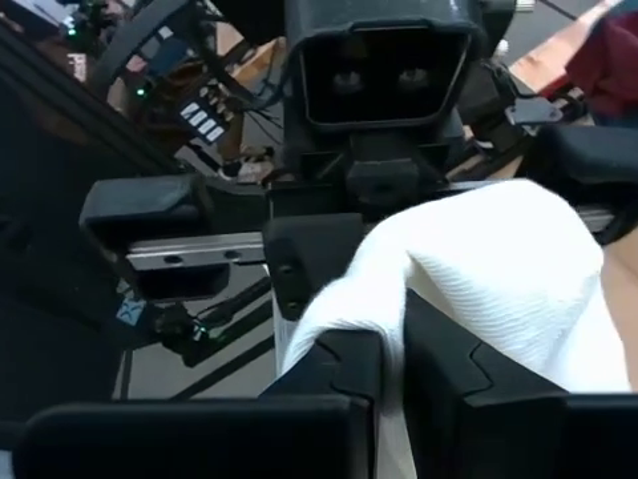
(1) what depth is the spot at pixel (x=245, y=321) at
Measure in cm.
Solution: 76.4
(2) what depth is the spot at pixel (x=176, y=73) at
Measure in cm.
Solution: 170.3
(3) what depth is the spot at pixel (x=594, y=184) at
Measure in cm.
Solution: 13.6
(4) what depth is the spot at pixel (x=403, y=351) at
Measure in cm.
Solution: 8.4
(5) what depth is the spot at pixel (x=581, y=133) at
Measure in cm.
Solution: 13.4
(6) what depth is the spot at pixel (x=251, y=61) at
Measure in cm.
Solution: 147.0
